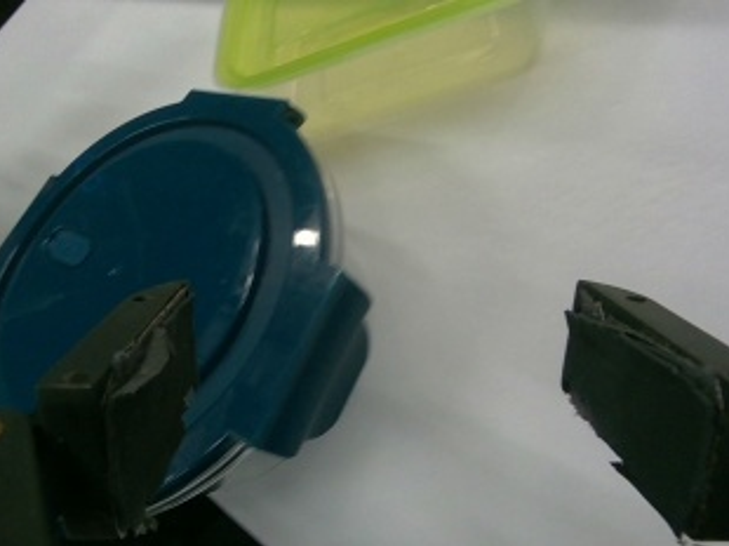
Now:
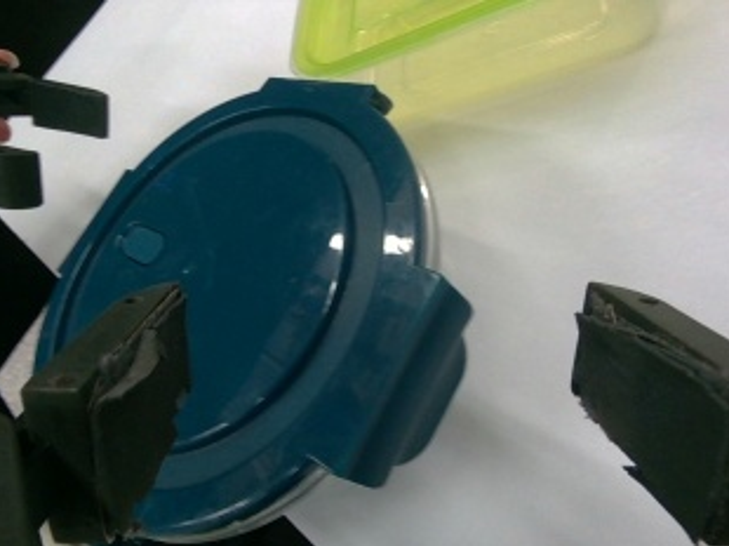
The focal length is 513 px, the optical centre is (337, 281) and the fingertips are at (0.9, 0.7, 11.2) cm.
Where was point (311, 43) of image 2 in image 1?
[233, 56]
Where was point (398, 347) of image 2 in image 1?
[305, 333]
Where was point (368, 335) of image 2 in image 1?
[279, 324]
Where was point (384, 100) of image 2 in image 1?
[299, 113]
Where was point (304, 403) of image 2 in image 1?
[225, 386]
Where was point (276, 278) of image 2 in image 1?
[198, 276]
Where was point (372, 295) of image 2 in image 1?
[283, 289]
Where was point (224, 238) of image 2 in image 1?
[150, 241]
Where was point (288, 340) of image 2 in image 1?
[215, 331]
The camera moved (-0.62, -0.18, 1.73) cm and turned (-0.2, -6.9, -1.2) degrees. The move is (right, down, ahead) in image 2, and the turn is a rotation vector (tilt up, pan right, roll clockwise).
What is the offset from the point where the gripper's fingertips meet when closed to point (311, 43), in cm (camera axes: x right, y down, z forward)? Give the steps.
Match in image 1: (233, 56)
Lens distortion: small
Without the rotation = (233, 56) rotated by (0.2, 6.9, 1.2) degrees = (301, 56)
Parallax in y = 56 - 43 = 13 px
Pixels from centre = 56 - 281 = -225 px
Depth = (focal length * move down - pixels from centre * move ahead) / parallax = (513 * (-0.18) - (-225) * 1.73) / 13 = (-92.34 - (-389.25)) / 13 = 296.91 / 13 = 22.8 cm
Right of the camera = (x - centre x) * depth / focal length = (311 - 337) * 22.8 / 513 = -1.2 cm
Down from the camera = (y - centre y) * depth / focal length = (43 - 281) * 22.8 / 513 = -10.6 cm
From the fingertips = (right, down, depth) - fingertips = (-1.2, -10.6, 22.8) - (0.9, 0.7, 11.2) = (-2.1, -11.3, 11.6) cm
Would closing now pinch that exact spot? no
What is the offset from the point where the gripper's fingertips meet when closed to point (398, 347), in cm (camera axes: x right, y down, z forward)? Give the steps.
Match in image 1: (305, 333)
Lens distortion: small
Without the rotation = (305, 333) rotated by (0.2, 6.9, 1.2) degrees = (366, 331)
Parallax in x = 366 - 398 = -32 px
Pixels from centre = 366 - 337 = 29 px
Depth = (focal length * move right - pixels from centre * move ahead) / parallax = (513 * (-0.62) - 29 * 1.73) / (-32) = (-318.06 - 50.17) / (-32) = -368.23 / (-32) = 11.5 cm
Right of the camera = (x - centre x) * depth / focal length = (398 - 337) * 11.5 / 513 = 1.4 cm
Down from the camera = (y - centre y) * depth / focal length = (347 - 281) * 11.5 / 513 = 1.5 cm
From the fingertips = (right, down, depth) - fingertips = (1.4, 1.5, 11.5) - (0.9, 0.7, 11.2) = (0.5, 0.8, 0.3) cm
Would closing now pinch that exact spot? yes
